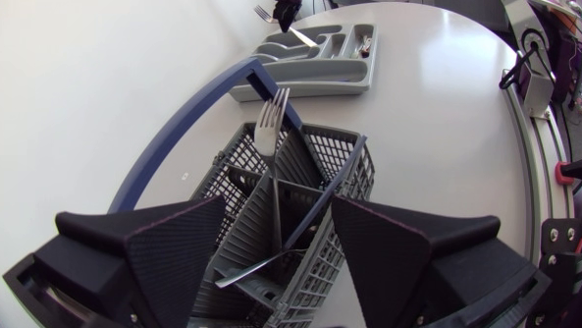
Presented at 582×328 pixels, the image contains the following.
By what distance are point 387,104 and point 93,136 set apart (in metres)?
0.738

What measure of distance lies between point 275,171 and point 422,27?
582 millimetres

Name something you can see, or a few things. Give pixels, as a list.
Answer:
- basket (341,169)

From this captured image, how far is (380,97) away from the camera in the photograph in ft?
1.191

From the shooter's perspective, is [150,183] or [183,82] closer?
[150,183]

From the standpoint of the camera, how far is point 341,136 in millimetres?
199

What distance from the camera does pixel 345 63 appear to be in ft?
1.338

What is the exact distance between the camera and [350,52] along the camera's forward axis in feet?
1.488

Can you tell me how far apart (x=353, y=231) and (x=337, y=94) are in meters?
0.359

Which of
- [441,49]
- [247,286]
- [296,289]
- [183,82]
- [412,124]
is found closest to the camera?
[296,289]

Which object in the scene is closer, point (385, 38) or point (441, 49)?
point (441, 49)

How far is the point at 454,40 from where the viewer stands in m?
0.365

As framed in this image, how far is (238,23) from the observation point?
32.85 inches

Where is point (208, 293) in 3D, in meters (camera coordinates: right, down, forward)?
(-0.070, 0.116, 0.163)

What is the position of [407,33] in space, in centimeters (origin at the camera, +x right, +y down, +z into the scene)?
(31.1, -32.6, 44.7)

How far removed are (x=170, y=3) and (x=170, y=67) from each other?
24.9 cm

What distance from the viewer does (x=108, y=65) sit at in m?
0.441

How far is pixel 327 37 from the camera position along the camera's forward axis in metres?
0.481
